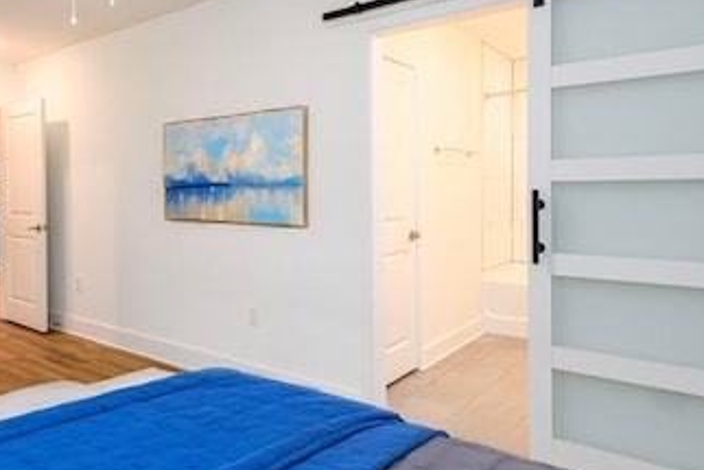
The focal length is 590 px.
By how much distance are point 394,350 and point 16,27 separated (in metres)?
3.75

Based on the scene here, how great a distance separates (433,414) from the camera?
11.9 ft

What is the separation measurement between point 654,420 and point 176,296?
2.95 meters

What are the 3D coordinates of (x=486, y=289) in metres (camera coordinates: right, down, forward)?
(1.11, 0.46, 5.62)

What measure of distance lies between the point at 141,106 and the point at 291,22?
1.53m

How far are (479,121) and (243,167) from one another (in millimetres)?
2557

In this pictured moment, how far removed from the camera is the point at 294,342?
3.75m

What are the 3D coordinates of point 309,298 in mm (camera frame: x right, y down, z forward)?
(-292, 379, 3681)

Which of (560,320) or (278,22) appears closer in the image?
(560,320)

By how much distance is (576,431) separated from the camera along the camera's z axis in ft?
9.54

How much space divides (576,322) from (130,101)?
3466 mm

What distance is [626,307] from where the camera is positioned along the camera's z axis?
2.80m

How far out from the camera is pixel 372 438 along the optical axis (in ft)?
5.70

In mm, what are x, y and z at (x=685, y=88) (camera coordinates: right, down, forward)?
(1268, -591, 2616)

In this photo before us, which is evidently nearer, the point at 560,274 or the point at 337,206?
the point at 560,274

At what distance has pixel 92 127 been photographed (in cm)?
473

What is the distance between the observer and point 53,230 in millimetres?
5202

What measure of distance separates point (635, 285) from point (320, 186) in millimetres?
1655

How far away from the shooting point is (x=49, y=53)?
16.3ft

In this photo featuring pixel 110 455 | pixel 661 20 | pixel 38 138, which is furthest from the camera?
pixel 38 138

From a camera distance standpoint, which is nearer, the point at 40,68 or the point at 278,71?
the point at 278,71

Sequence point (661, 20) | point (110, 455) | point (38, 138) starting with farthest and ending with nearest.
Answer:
point (38, 138), point (661, 20), point (110, 455)

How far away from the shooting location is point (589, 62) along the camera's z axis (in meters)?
2.73
